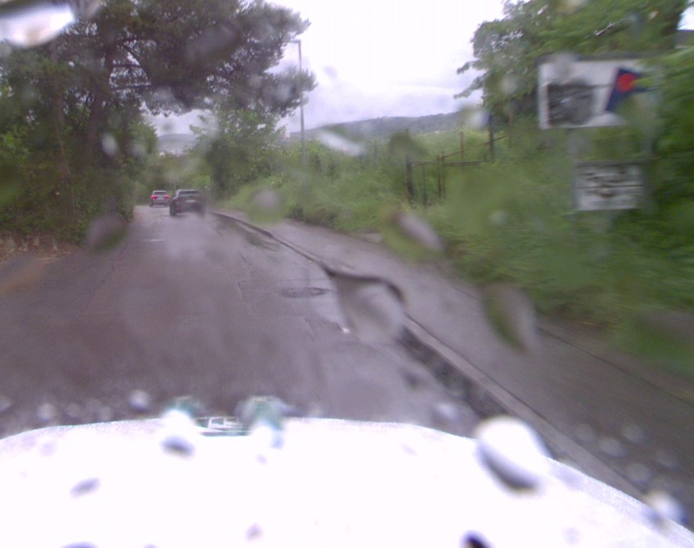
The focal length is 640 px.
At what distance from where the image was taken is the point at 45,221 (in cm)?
1402

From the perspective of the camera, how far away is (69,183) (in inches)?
565

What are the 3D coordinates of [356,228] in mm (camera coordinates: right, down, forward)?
(118, -1191, 16975)

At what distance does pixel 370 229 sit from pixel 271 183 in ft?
71.2

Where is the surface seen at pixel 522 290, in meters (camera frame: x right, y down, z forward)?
(1.72, 0.12, 7.29)

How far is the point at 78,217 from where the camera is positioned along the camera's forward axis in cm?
1485

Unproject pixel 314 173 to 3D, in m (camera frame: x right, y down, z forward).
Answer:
(-1.69, -4.65, 30.01)

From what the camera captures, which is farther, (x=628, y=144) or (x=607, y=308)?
(x=628, y=144)

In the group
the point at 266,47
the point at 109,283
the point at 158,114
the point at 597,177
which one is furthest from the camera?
the point at 158,114

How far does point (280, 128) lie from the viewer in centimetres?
4403

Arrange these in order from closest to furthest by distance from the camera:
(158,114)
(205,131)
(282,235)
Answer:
(282,235) → (158,114) → (205,131)

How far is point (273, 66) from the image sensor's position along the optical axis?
17.2 metres

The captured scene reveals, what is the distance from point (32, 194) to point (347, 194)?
1005 centimetres

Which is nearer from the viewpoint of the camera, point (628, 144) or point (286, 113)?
point (628, 144)

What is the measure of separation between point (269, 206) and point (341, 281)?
19532 mm

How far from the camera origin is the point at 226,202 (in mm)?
39544

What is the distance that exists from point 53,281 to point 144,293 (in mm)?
1904

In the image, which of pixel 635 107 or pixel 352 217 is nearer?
pixel 635 107

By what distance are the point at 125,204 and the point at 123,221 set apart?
11.2ft

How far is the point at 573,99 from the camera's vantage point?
6.94 m

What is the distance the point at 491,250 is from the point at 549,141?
4920 millimetres

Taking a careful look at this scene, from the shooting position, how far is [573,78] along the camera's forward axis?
6.88 m

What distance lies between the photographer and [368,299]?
26.1 ft
